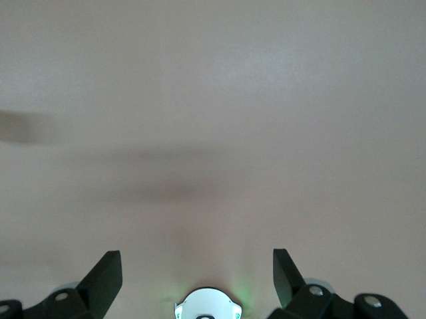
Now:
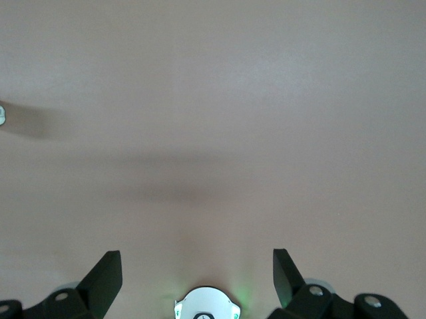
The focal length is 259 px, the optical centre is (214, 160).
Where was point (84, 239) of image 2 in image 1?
[78, 246]
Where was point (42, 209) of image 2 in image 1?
[33, 218]
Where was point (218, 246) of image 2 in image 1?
[216, 247]
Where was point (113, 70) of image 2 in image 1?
[98, 70]
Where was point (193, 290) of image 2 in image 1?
[193, 292]
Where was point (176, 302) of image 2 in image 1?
[176, 305]
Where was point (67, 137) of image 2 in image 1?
[54, 143]
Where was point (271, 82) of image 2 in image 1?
[263, 76]
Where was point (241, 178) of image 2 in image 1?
[236, 176]
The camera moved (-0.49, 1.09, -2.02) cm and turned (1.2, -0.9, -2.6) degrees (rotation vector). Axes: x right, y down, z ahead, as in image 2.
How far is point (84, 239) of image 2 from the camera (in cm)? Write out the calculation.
Match in image 1: (78, 246)
Lens distortion: small
Corrected for the turn = (78, 246) rotated by (-1.2, 0.9, 2.6) degrees = (78, 245)
Disparity in x = 78 - 84 = -6 px, too small to triangulate
Depth ≈ 73.0 cm
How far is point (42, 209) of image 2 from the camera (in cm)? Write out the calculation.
Match in image 1: (33, 218)
Lens distortion: small
Corrected for the turn = (33, 218) rotated by (-1.2, 0.9, 2.6) degrees = (36, 215)
Disparity in x = 36 - 42 = -6 px, too small to triangulate
Depth ≈ 71.8 cm
